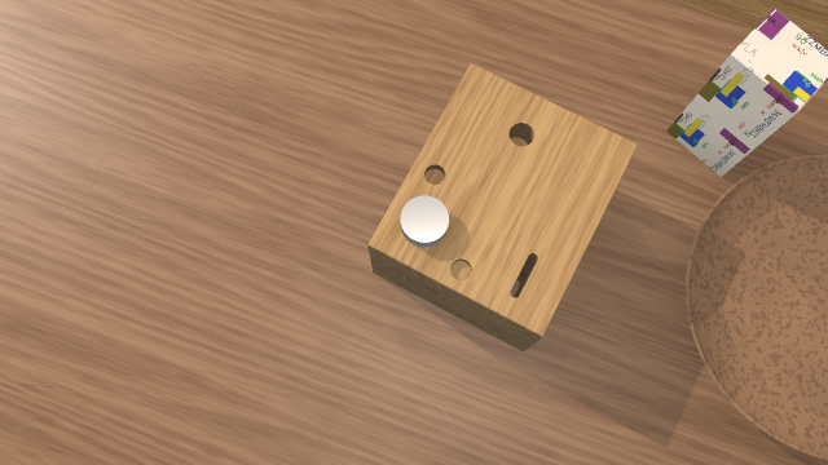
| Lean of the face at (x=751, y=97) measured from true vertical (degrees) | 0° |
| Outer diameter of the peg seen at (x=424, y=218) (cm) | 2.4 cm |
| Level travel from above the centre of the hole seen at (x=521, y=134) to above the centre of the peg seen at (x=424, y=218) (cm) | 6.9 cm |
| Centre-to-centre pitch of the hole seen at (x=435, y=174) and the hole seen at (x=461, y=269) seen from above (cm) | 5.1 cm |
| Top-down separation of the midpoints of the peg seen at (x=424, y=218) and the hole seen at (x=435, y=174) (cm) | 2.7 cm |
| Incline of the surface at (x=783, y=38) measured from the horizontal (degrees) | 0° |
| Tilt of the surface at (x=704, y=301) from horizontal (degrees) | 21° |
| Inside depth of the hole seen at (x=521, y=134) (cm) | 2.0 cm |
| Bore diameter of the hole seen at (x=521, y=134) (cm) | 1.3 cm |
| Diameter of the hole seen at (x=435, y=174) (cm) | 1.1 cm |
